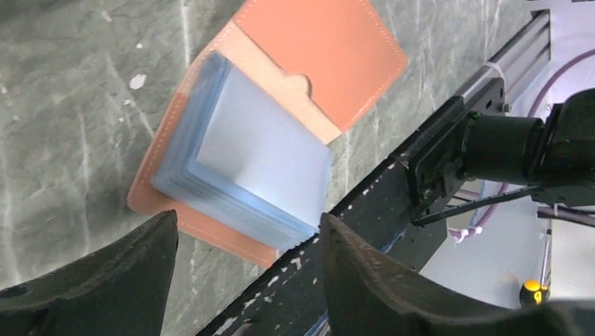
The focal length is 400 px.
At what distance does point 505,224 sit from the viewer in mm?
563

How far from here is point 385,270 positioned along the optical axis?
0.093m

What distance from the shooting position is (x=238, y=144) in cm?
18.7

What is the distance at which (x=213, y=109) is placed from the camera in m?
0.176

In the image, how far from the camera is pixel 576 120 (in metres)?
0.326

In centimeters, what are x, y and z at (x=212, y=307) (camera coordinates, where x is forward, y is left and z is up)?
(22.0, 4.8, -7.8)

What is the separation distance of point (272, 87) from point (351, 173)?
0.107m

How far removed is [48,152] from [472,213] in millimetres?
434

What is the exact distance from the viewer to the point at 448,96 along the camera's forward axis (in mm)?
393

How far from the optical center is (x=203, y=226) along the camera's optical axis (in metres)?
0.205

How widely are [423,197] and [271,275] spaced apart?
0.564 feet

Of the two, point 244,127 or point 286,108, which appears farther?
point 286,108

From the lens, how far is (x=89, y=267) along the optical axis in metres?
0.087

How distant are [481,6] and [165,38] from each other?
35.3 centimetres

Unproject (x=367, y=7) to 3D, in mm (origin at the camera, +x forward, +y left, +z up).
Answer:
(223, -38, 87)

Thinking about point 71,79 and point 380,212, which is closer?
point 71,79

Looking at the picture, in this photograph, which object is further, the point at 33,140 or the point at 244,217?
the point at 244,217

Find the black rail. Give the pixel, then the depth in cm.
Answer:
(391,189), 33.7 cm
